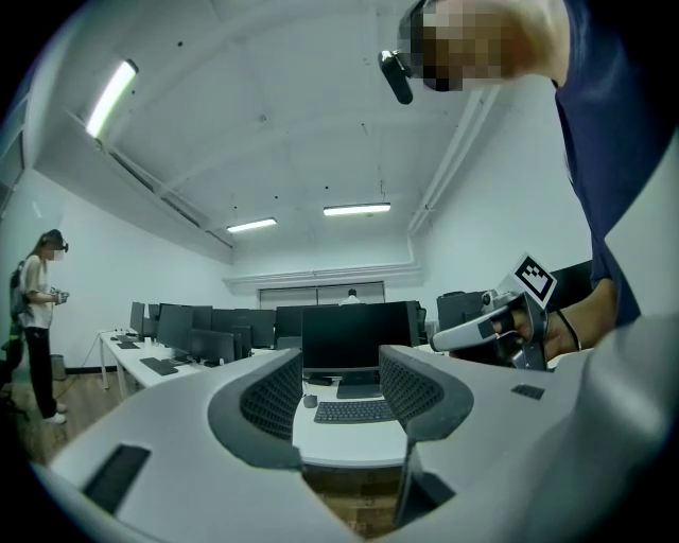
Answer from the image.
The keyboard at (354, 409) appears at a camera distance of 0.51 m.
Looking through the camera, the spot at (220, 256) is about 4.02 m away.
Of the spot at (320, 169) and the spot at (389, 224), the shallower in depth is the spot at (320, 169).
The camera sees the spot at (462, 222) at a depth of 2.18 m.
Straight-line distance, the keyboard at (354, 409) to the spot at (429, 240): 3.72 m.
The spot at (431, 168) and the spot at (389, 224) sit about 1.79 m from each other.
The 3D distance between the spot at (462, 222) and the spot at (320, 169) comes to 2.52 m.
